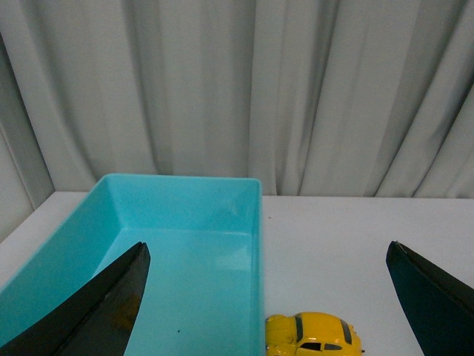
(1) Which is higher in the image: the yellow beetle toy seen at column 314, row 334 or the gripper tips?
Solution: the gripper tips
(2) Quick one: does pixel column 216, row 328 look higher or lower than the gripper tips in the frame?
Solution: lower
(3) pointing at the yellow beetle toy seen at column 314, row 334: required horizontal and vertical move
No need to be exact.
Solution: 71 millimeters right; 216 millimeters down
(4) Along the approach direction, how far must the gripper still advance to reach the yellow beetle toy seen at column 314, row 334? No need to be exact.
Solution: 106 millimeters
